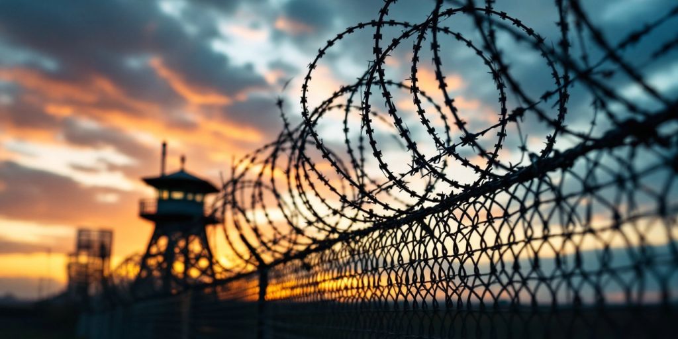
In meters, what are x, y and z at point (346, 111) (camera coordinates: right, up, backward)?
(0.05, 0.37, -4.39)

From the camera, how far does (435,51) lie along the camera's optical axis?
276 centimetres

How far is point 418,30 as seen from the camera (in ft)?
11.1

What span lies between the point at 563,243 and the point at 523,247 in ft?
0.82

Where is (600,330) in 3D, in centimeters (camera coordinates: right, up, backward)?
(75, -46, -198)

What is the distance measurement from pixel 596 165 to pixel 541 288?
47 cm

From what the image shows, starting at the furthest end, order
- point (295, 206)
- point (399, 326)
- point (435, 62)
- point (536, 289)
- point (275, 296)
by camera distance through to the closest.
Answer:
point (275, 296), point (295, 206), point (399, 326), point (435, 62), point (536, 289)

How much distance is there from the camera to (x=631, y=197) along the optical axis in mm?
1830

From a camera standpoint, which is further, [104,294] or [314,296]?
[104,294]

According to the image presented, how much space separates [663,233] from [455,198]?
1369 mm

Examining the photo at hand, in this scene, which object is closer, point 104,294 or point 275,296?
point 275,296

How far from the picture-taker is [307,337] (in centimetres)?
534

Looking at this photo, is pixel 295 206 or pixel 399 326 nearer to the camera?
pixel 399 326

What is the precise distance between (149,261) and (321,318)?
30986 mm

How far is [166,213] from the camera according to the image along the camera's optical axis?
3634cm

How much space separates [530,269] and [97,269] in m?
65.7

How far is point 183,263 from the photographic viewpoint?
10102mm

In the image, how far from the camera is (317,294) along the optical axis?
5.22m

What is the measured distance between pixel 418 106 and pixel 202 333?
7.33 metres

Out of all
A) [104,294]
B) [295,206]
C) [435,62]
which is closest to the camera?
[435,62]

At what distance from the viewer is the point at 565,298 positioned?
2.11m

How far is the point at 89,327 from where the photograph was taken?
54781 mm

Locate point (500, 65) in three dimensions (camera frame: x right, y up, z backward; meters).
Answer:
(0.48, 0.31, -2.04)
